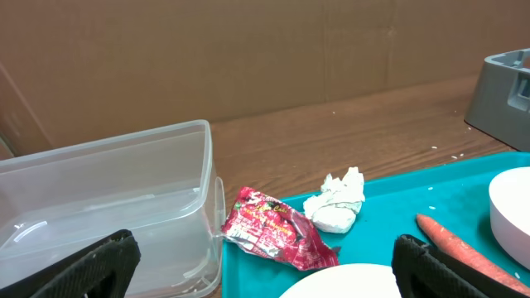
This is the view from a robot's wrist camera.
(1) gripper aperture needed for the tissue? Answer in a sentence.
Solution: The span of the tissue from edge to edge is 4.7 centimetres.
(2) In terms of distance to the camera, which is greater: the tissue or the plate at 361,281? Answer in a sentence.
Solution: Of the two, the tissue and the plate at 361,281, the farther is the tissue.
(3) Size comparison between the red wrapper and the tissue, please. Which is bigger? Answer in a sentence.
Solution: Of the red wrapper and the tissue, the bigger one in real life is the red wrapper.
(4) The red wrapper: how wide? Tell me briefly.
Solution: The red wrapper has a width of 5.6 centimetres.
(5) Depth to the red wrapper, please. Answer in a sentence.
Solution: The distance from the camera to the red wrapper is 28.8 centimetres.
